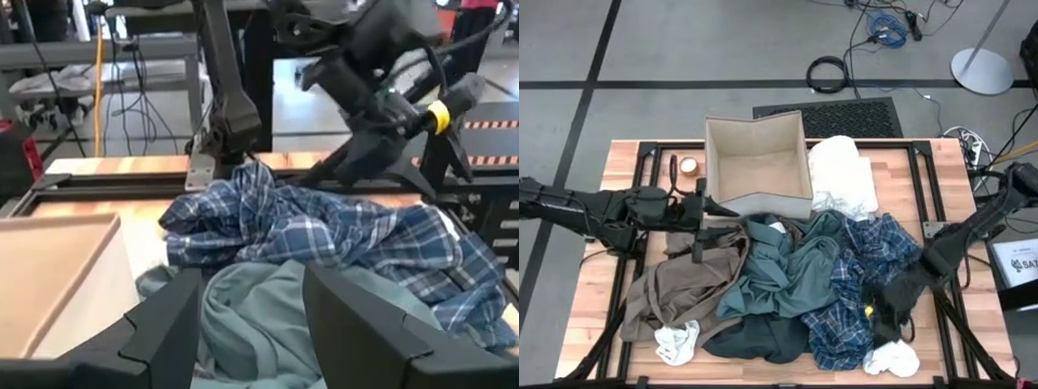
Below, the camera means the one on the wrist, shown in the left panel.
How far does the hand have to reach forward to get level with the teal-grey shirt at 256,343 (inches)? No need to be exact.
7 inches
Report the teal-grey shirt at 256,343's offset above or below the gripper's aim line in the gripper's own frame. Give it in inches. No need to be exact.
7 inches down
